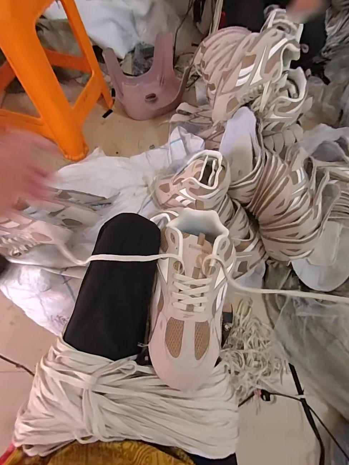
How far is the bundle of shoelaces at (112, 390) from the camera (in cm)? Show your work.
Endpoints: (16, 414), (238, 419)
True size: about 30.8 cm
Apparent size = sqrt((238 - 16)^2 + (419 - 414)^2) = 222 px
Focal length: about 230 px
Depth = focal length * true size / apparent size = 230 * 30.8 / 222 = 31.9 cm
